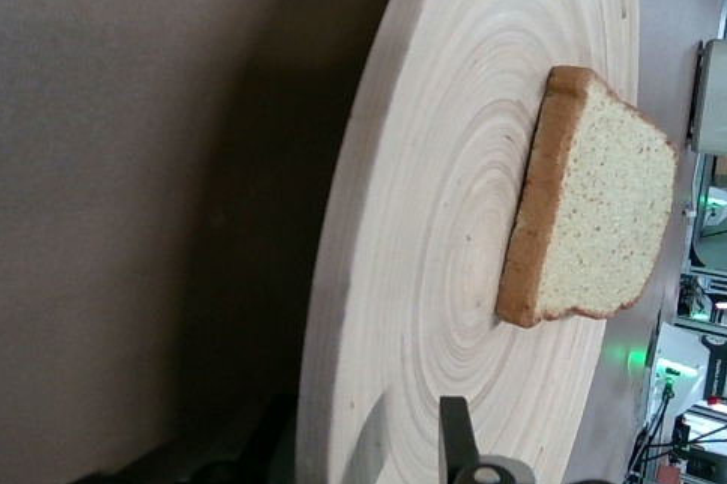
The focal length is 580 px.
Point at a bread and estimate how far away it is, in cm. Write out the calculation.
Pixel: (601, 175)
Edges: (569, 312), (620, 99)
Apparent span = sqrt((620 - 569)^2 + (312 - 99)^2) = 219 px
True span: about 10.6 cm
Distance = focal length * true span / apparent span = 580 * 10.6 / 219 = 28.1 cm
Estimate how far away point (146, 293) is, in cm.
11.5
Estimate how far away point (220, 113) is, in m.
0.125
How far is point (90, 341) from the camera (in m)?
0.106
